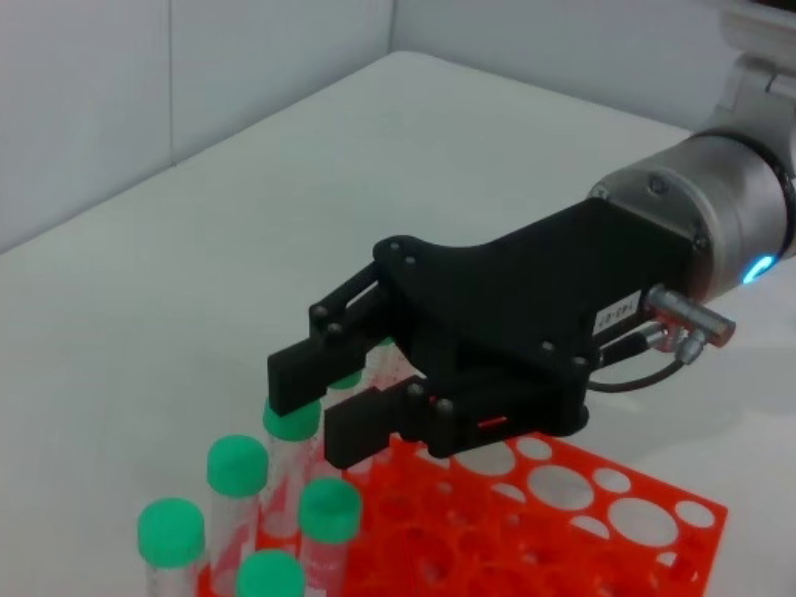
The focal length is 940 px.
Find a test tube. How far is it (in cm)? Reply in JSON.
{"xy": [172, 525], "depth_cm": 29.2}
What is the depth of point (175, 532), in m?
0.29
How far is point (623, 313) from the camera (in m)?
0.32
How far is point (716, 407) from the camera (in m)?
0.57
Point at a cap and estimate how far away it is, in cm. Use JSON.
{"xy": [271, 579], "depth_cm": 27.9}
